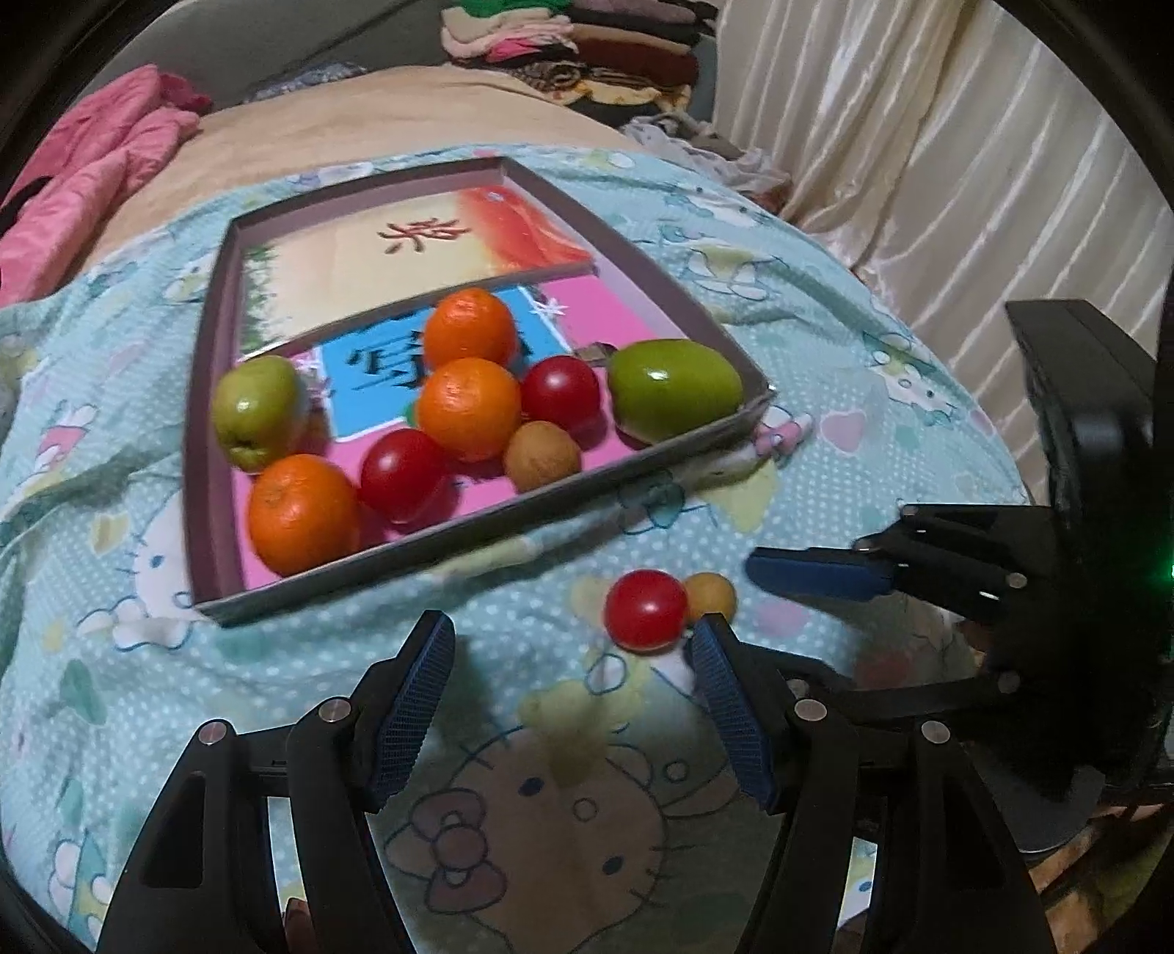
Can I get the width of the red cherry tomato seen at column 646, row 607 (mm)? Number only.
28

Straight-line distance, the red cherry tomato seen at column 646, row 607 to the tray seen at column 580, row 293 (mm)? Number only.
177

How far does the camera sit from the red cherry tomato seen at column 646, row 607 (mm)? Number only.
142

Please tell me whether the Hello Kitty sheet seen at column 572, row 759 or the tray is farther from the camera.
tray

